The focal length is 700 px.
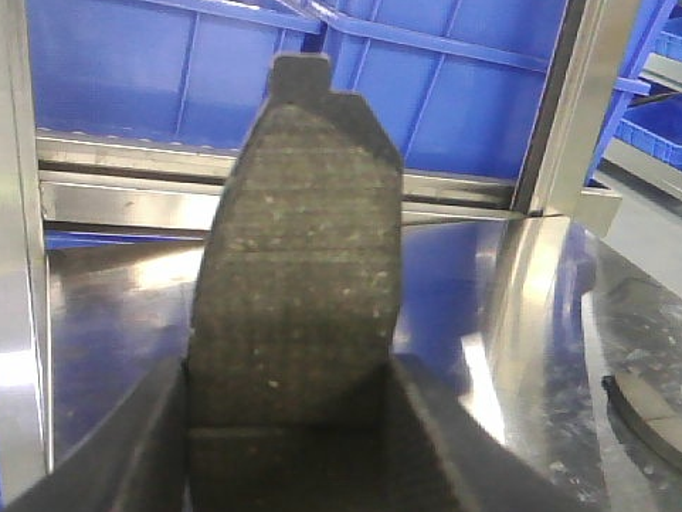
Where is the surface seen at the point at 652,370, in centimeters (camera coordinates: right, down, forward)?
(26.3, 9.7, 62.7)

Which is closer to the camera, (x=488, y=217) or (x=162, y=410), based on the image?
(x=162, y=410)

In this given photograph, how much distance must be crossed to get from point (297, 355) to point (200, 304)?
0.68 inches

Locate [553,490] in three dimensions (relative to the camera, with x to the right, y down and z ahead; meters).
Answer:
(0.023, 0.026, 0.081)

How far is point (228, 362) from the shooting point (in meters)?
0.110

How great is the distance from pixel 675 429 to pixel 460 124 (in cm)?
46.6

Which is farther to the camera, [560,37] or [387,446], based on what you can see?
[560,37]

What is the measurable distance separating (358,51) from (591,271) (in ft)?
1.143

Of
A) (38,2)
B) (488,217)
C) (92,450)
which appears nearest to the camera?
(92,450)

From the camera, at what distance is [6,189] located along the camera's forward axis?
1.977ft

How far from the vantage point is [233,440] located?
113 mm

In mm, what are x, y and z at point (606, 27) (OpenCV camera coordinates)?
(286, -248, 782)

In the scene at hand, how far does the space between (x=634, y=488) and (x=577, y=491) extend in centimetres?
4.5

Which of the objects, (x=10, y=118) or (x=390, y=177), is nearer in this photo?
(x=390, y=177)

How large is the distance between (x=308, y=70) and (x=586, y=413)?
506 millimetres

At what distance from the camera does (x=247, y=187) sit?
0.109m

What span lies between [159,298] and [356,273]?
524mm

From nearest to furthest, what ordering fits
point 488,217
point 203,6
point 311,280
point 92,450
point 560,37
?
point 92,450
point 311,280
point 203,6
point 560,37
point 488,217

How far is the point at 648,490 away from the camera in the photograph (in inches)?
19.85

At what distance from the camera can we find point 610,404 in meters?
0.578

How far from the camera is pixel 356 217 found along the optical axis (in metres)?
0.111

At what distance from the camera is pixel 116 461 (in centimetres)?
8.4

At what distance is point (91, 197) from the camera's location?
25.77 inches
